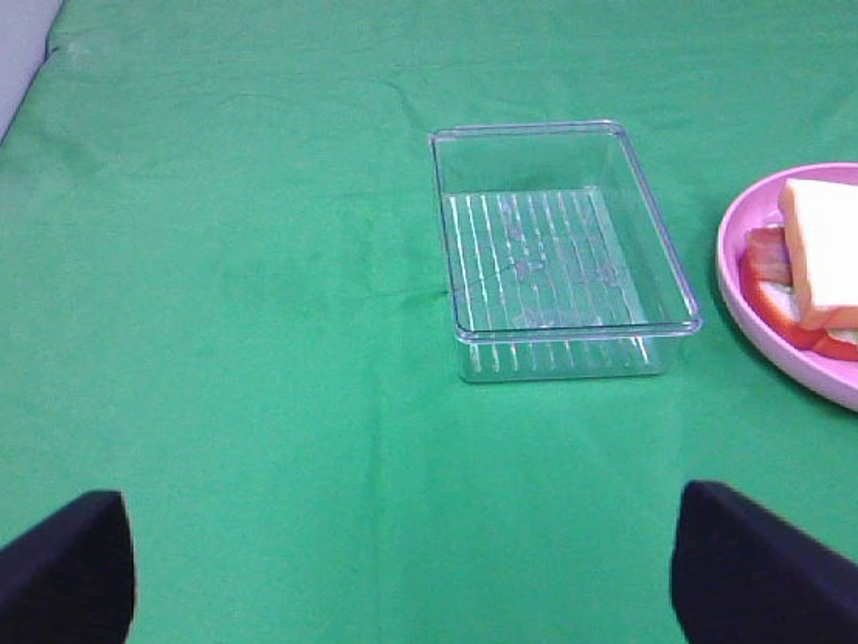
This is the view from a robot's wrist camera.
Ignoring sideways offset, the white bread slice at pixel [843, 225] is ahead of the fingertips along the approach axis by 34.6 cm.
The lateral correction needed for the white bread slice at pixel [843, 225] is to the right.
